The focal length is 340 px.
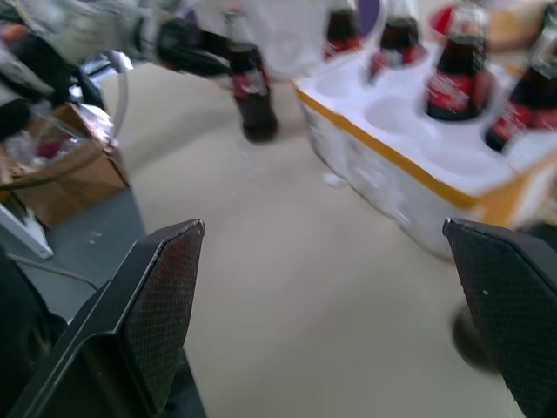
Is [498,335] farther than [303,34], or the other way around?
[303,34]

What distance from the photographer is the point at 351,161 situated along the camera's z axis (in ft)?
1.18

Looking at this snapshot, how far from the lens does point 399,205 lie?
1.029 feet

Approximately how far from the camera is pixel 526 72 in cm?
26.3

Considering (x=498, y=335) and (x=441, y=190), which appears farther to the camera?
(x=441, y=190)

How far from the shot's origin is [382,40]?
1.229ft

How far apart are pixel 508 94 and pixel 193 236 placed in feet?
0.99

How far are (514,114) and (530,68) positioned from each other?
35 mm

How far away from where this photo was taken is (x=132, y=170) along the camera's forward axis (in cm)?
51.2

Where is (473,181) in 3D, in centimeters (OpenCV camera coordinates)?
(14.2, -1.9, 24.3)

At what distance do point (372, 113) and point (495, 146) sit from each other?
0.12 m

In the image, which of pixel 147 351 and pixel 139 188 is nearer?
pixel 147 351

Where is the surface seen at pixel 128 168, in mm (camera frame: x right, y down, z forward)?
(-220, -60, 518)

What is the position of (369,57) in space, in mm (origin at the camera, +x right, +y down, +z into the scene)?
(110, -173, 392)

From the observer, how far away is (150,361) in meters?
0.07

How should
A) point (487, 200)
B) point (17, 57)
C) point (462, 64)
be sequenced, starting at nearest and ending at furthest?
1. point (487, 200)
2. point (462, 64)
3. point (17, 57)

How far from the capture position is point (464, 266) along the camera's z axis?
0.09m

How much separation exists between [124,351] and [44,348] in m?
0.32

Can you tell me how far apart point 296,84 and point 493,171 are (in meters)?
0.23

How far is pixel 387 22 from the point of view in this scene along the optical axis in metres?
0.36

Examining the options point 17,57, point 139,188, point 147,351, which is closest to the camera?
point 147,351

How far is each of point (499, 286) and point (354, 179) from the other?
303 millimetres

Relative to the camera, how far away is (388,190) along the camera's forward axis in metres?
0.32
